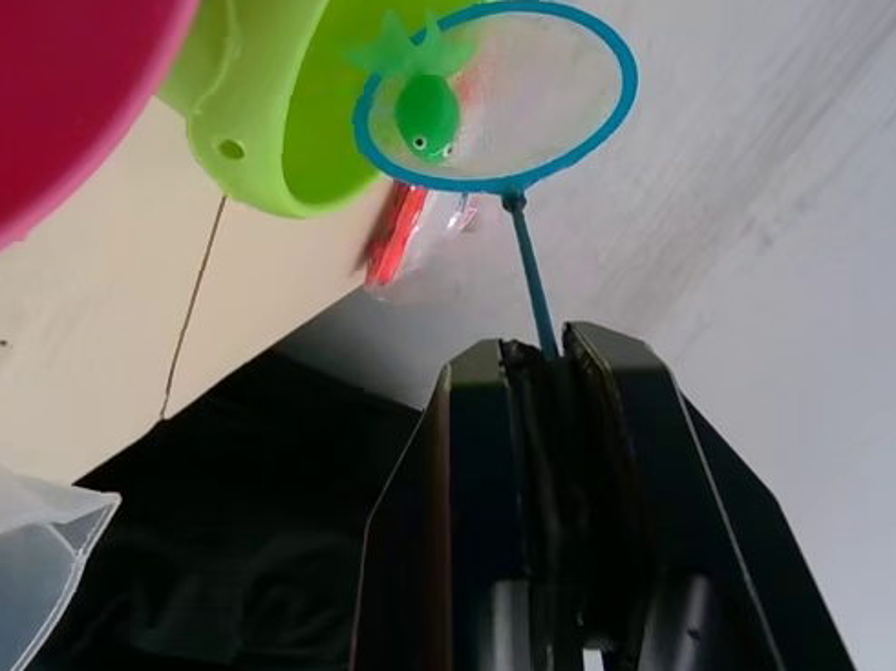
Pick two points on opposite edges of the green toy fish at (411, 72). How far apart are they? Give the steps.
Real size ≈ 2.9 cm
Endpoints: (377, 43), (460, 114)
Apparent size = √((460 - 377)² + (114 - 43)²) = 109 px
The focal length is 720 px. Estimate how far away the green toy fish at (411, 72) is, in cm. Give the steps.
Distance from the camera = focal length · real size / apparent size = 720 · 2.9 / 109 = 19.2 cm
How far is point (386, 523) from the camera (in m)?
0.065
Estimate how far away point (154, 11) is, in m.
0.121
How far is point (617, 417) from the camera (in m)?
0.069
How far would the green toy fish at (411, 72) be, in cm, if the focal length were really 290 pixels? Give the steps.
Distance from the camera = focal length · real size / apparent size = 290 · 2.9 / 109 = 7.7 cm
